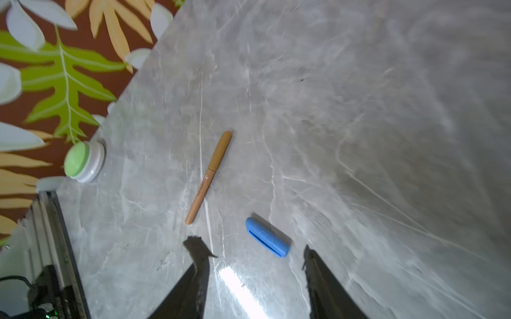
Prompt: If you scatter-plot the objects' pixel coordinates on matplotlib's default y-up axes without inverting them, which of the brown pen at <209, 177> or the blue pen cap at <267, 240> is plotted lower?
A) the blue pen cap
B) the brown pen
Response: B) the brown pen

Prompt: Measuring the gap starting at the gripper and ending at the brown pen at <209, 177>, which direction would the ruler point, from the camera's view, right or left?
A) left
B) right
Response: A) left

